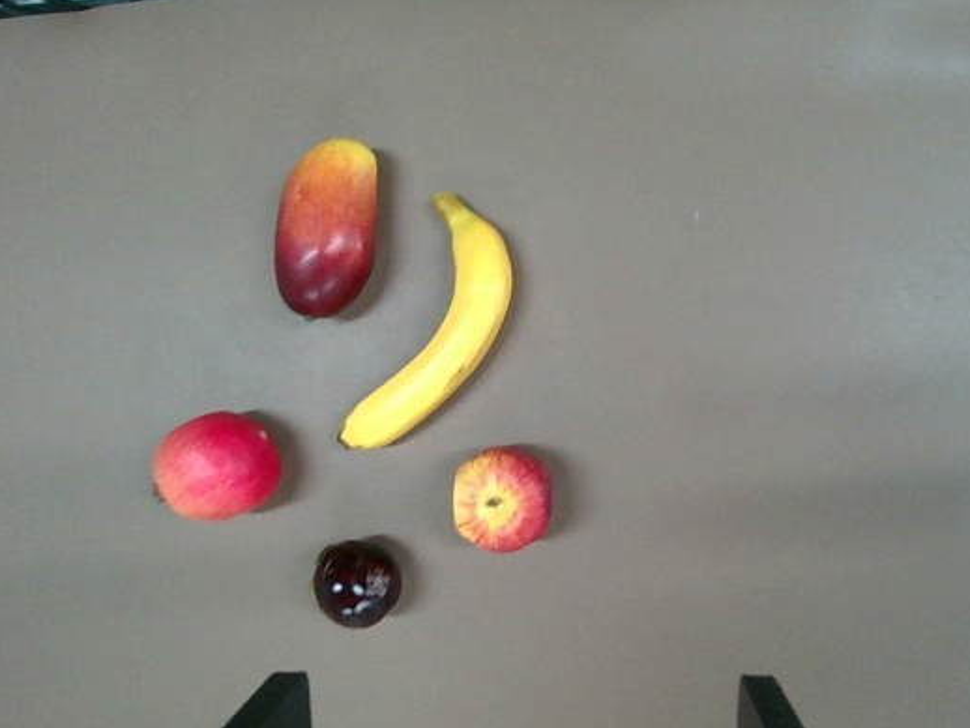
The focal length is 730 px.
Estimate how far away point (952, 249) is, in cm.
49.8
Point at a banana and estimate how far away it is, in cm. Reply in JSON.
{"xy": [442, 337], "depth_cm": 48.8}
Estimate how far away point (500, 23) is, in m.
0.503
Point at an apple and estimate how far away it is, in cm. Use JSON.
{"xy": [502, 498], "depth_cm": 46.7}
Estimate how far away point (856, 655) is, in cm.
52.7
